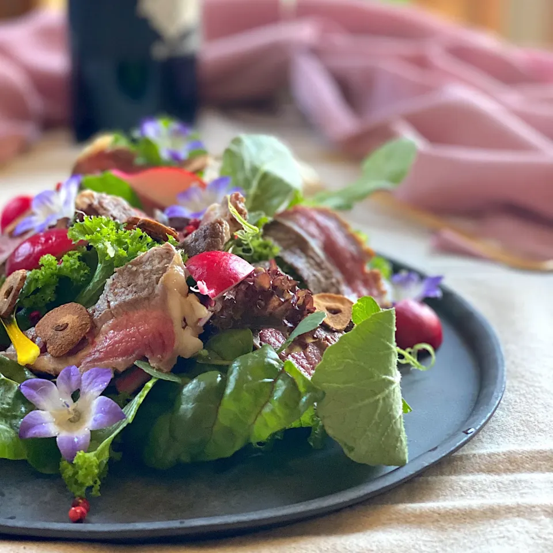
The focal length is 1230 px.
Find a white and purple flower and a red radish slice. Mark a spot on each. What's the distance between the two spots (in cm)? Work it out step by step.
White and purple flower: pixel (69, 409), depth ~ 46.7 cm
Red radish slice: pixel (160, 184), depth ~ 58.5 cm
Difference across the image ~ 9.7 cm
Depth difference = 58.5 - 46.7 = 11.8 cm
Straight-line distance = sqrt(difference across the image**2 + depth difference**2) = sqrt(9.7**2 + 11.8**2) = 15.3 cm
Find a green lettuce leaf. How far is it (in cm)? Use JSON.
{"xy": [228, 411], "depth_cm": 46.3}
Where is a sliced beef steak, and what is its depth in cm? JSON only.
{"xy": [140, 318], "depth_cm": 47.8}
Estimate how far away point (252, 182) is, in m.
0.592
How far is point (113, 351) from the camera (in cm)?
47.6
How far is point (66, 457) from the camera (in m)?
0.454
